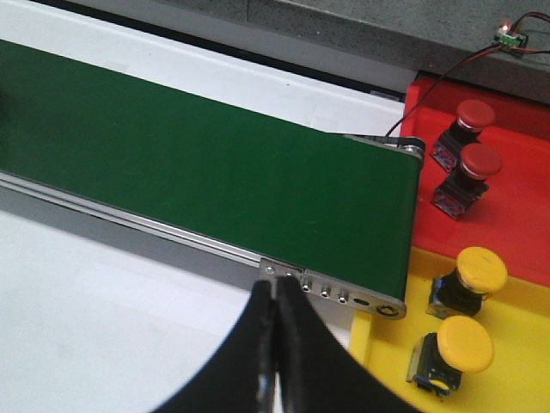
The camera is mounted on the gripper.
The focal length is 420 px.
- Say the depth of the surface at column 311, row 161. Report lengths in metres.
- 0.383 m
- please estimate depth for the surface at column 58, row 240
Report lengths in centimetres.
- 39.0 cm
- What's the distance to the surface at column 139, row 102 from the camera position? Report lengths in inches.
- 16.0 in
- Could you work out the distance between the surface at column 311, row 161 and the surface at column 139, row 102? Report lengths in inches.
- 6.8 in
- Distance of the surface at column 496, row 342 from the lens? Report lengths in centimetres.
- 36.6 cm
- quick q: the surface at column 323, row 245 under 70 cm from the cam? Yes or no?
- Yes
